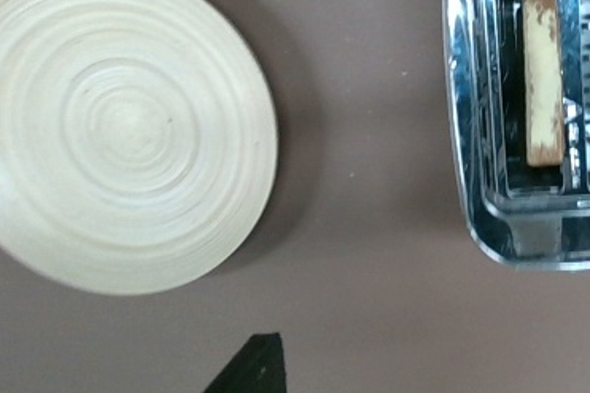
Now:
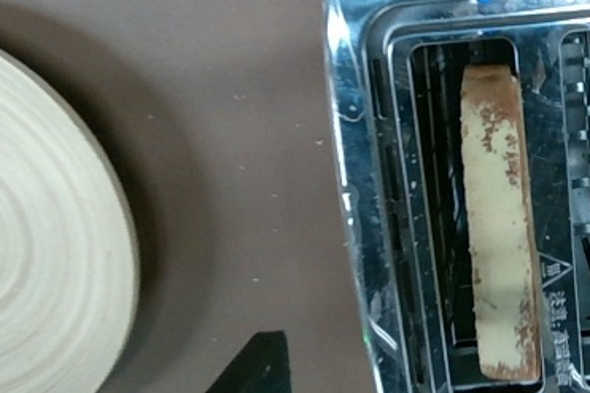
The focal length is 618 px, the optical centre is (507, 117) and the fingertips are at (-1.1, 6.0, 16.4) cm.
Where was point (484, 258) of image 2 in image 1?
[535, 79]
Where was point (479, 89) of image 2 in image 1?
out of view
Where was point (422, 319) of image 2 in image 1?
[492, 142]
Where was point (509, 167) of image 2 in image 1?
[550, 32]
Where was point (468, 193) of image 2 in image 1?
[526, 48]
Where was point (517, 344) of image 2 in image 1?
[552, 130]
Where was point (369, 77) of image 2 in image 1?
out of view
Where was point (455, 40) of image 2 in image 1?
out of view
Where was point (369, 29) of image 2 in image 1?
out of view
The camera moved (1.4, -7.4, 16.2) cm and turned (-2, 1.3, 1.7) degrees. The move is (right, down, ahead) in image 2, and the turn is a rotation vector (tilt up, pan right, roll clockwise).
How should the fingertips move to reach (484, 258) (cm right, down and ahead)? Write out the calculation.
Match in image 1: (535, 79)
Lens distortion: small
With the camera's turn undone = (535, 79) rotated by (2, -1.3, -1.7) degrees = (520, 57)
Parallax in y = 57 - 258 = -201 px
Pixels from centre = 57 - 117 = -60 px
Depth = (focal length × move down - pixels from centre × move ahead) / parallax = (618 × (-7.4) - (-60) × 16.2) / (-201) = (-4573.2 - (-972)) / (-201) = -3601.2 / (-201) = 17.9 cm
Right of the camera = (x - centre x) × depth / focal length = (484 - 507) × 17.9 / 618 = -0.7 cm
Down from the camera = (y - centre y) × depth / focal length = (258 - 117) × 17.9 / 618 = 4.1 cm
From the fingertips = (right, down, depth) - fingertips = (-0.7, 4.1, 17.9) - (-1.1, 6.0, 16.4) = (0.4, -1.9, 1.5) cm
Between the fingers? no
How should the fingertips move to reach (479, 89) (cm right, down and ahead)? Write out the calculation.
Match in image 1: out of view, so can't triangulate
Depth by eye ≈ 19.5 cm
Right of the camera = (x - centre x) × depth / focal length = (479 - 507) × 19.5 / 618 = -0.9 cm
Down from the camera = (y - centre y) × depth / focal length = (89 - 117) × 19.5 / 618 = -0.9 cm
From the fingertips = (right, down, depth) - fingertips = (-0.9, -0.9, 19.5) - (-1.1, 6.0, 16.4) = (0.2, -6.9, 3.1) cm
Between the fingers? no
